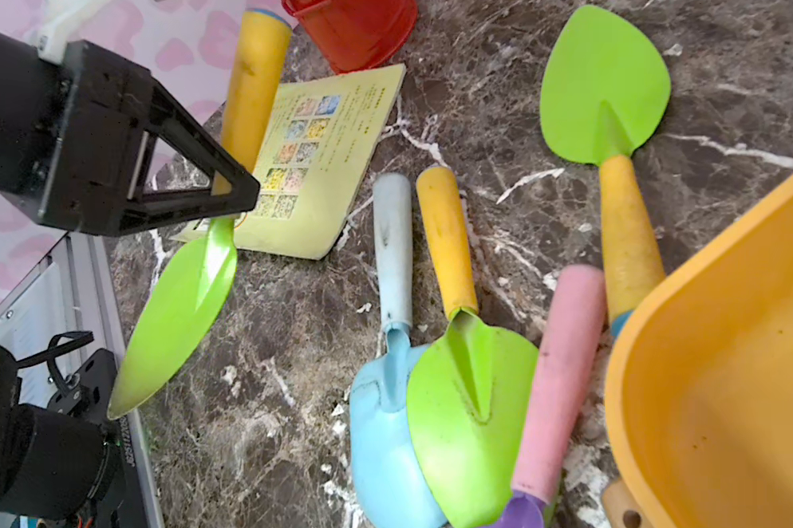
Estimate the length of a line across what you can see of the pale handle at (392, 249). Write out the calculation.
Physical size ≈ 9.7 cm
Endpoints: (391, 173), (393, 326)
Apparent size = √((393 - 391)² + (326 - 173)²) = 153 px
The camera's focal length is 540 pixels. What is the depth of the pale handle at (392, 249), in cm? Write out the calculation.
Distance from the camera = focal length · physical size / apparent size = 540 · 9.7 / 153 = 34.2 cm
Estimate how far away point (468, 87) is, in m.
0.39
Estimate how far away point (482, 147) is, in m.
0.35
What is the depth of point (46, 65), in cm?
19.7
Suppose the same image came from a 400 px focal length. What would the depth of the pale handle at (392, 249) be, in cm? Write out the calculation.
Distance from the camera = focal length · physical size / apparent size = 400 · 9.7 / 153 = 25.4 cm
